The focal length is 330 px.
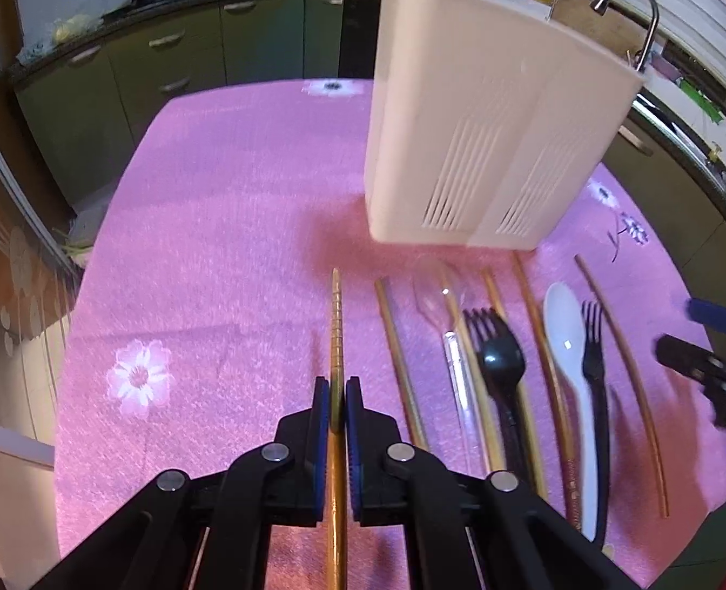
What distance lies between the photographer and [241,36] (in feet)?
3.413

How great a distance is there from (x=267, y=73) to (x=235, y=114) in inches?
53.20

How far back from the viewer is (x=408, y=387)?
0.538 feet

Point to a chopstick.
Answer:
(335, 325)

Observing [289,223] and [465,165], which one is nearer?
[465,165]

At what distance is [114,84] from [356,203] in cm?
134.6

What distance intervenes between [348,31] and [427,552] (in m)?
1.492

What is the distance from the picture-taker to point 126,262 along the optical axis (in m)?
0.183

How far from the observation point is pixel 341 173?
9.92 inches

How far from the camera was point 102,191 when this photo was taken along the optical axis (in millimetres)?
1127

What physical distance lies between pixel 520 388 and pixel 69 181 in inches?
65.06

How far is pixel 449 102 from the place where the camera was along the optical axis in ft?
0.419

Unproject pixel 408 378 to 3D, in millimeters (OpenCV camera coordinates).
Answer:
(24, 43, 167)

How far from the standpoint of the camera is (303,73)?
4.614 ft

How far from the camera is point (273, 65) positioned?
1.267 metres

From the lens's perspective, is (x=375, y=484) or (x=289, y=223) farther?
(x=289, y=223)

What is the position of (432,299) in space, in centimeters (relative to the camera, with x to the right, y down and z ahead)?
(4.1, 0.3, 19.6)

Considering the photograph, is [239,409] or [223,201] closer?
[239,409]
